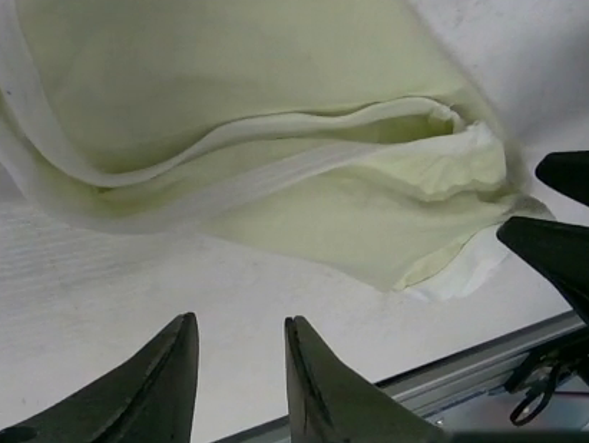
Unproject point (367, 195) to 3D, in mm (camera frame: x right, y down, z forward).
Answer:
(24, -8, 188)

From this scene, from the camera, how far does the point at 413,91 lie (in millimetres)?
184

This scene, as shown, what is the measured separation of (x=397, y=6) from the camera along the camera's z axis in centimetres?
16.7

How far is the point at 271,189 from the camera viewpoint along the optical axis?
164 mm

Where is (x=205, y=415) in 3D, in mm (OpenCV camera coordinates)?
(-47, 102, 288)

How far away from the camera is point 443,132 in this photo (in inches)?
7.56

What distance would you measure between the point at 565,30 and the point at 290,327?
159 mm

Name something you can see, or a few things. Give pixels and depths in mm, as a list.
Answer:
- cloth (237,96): 157 mm

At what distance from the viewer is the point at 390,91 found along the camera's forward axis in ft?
0.590

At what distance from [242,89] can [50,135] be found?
0.171 feet

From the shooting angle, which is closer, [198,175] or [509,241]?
[198,175]

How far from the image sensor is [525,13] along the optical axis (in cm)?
19.8

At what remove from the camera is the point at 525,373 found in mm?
507

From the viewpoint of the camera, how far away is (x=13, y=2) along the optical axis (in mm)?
118

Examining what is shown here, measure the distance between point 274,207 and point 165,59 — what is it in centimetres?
5.7

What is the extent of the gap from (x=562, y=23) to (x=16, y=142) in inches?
7.37

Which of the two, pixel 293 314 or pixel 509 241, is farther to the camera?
pixel 293 314

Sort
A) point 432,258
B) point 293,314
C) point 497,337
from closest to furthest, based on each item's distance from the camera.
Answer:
point 432,258, point 293,314, point 497,337
